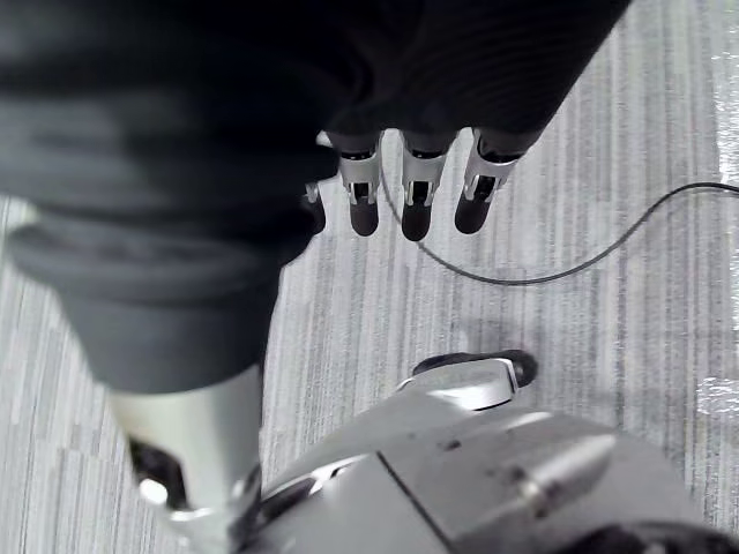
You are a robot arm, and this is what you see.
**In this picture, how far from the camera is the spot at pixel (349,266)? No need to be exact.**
roughly 71 cm

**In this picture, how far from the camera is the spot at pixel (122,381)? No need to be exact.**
roughly 7 cm

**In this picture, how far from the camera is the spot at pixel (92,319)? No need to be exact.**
roughly 6 cm

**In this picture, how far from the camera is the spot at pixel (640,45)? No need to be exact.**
roughly 57 cm

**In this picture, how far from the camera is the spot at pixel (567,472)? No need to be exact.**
roughly 14 cm

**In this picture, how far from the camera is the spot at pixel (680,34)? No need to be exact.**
roughly 55 cm

